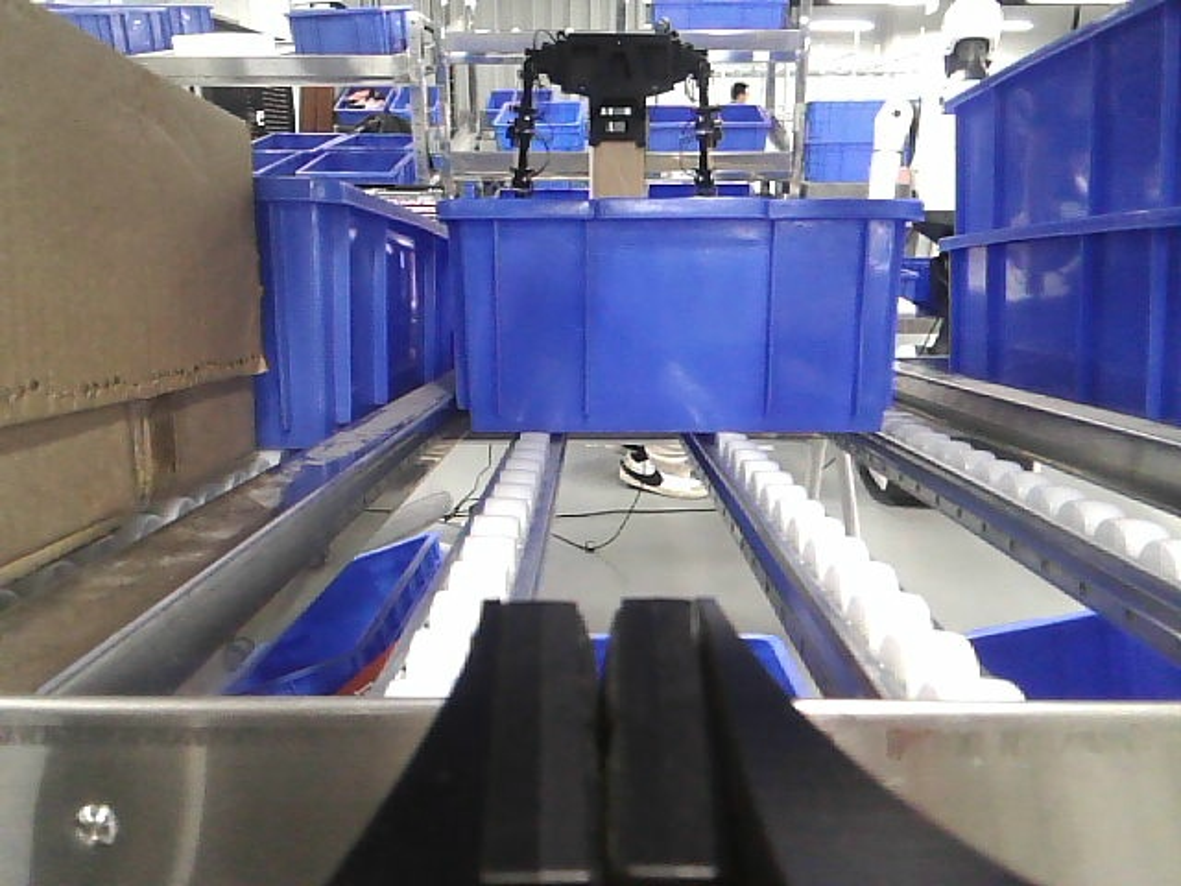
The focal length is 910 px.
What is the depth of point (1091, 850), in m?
0.20
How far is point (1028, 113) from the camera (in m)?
0.80
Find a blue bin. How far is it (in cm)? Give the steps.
Location: (679, 312)
Edge pixels: (454, 314), (894, 314)
Size in the image = 894 - 454 = 440 px
Physical size ~ 32.8 cm
Distance = focal length * physical size / size in the image = 910 * 32.8 / 440 = 67.8 cm
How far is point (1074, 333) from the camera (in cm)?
78.3
